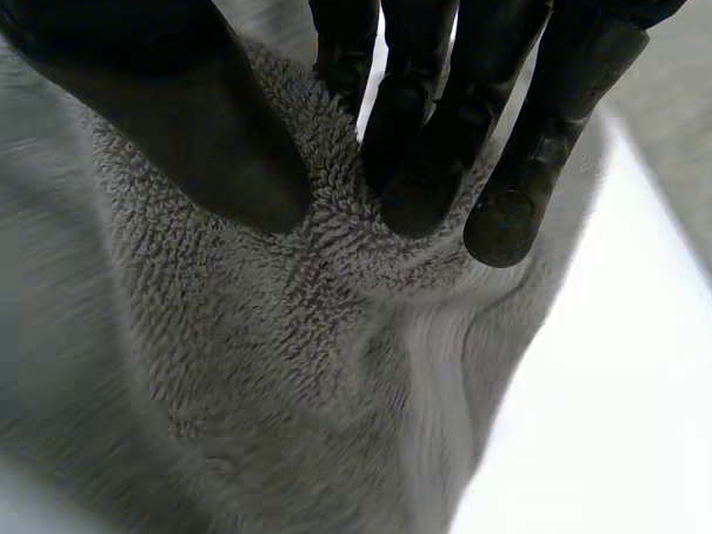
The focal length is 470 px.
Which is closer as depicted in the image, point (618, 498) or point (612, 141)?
point (618, 498)

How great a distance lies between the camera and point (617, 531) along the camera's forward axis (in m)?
0.335

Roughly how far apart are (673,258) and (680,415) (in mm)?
190

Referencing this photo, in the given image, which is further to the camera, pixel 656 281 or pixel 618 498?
pixel 656 281

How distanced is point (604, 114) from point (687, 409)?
1.169ft

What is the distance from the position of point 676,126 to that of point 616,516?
463 mm

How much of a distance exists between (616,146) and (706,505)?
0.387 metres

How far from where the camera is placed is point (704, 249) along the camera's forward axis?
54.8 centimetres

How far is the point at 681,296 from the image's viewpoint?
490mm

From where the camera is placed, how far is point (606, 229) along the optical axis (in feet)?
1.543

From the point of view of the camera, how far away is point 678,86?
1.818 ft

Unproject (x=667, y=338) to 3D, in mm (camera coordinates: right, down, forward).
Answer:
(303, 69, 449)

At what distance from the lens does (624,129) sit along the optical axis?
23.64 inches

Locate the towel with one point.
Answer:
(298, 327)

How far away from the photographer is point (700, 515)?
0.375 meters

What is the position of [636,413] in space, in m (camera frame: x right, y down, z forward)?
(0.234, 0.123, 0.386)

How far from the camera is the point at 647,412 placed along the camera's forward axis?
393 mm
